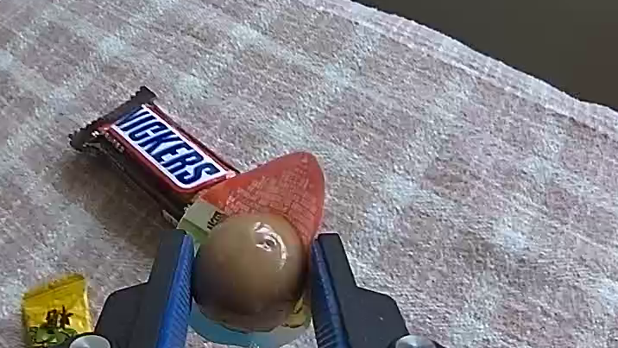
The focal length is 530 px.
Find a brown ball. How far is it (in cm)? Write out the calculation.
Location: (253, 259)
Edges: (250, 214), (250, 331)
Span in the image = 331 − 214 = 117 px
Physical span ≈ 2.6 cm
Distance from the camera = focal length × physical span / span in the image = 530 × 2.6 / 117 = 11.8 cm
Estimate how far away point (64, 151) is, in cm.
21.8
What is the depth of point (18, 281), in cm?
18.3
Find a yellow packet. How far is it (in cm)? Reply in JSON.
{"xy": [57, 313], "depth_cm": 16.8}
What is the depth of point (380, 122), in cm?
21.5
